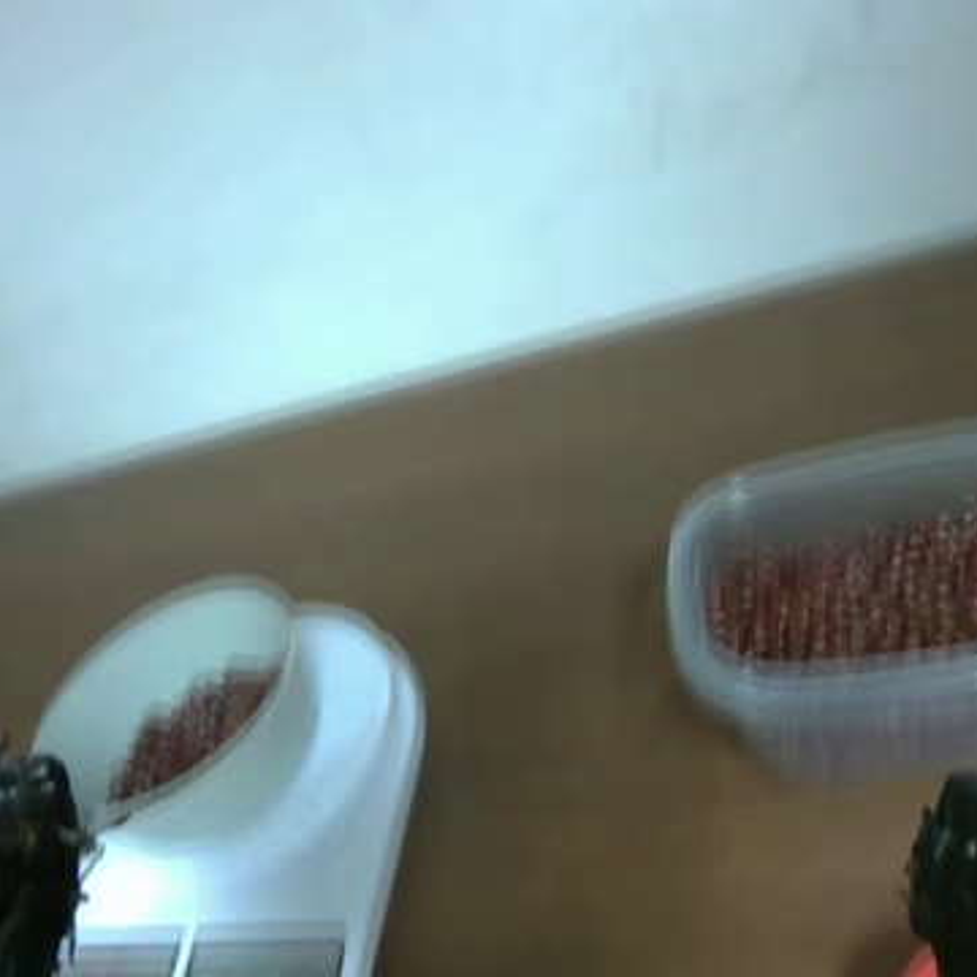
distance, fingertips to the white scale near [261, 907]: 29.8 cm
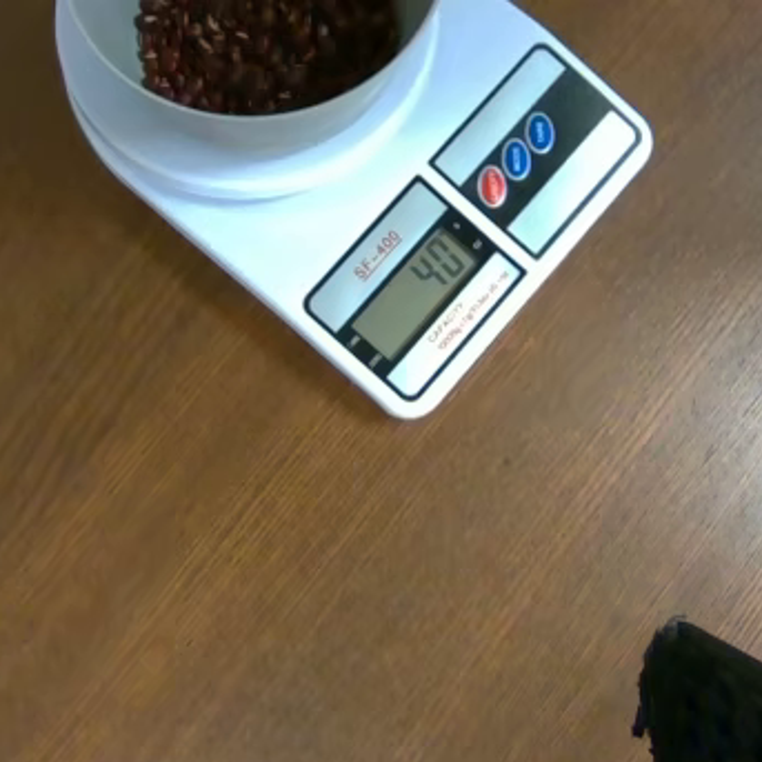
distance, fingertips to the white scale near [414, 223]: 20.9 cm
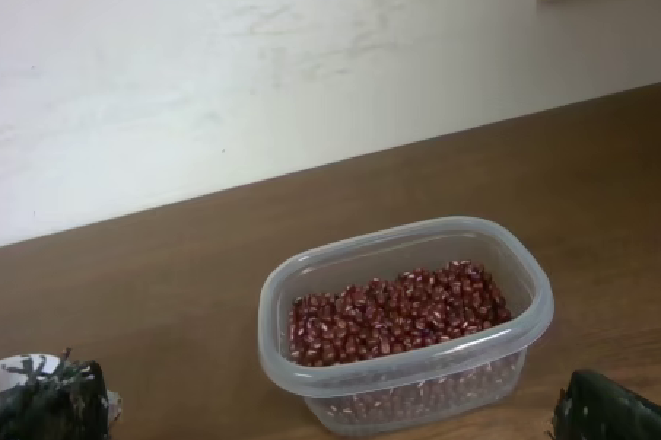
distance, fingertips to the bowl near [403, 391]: 16.6 cm
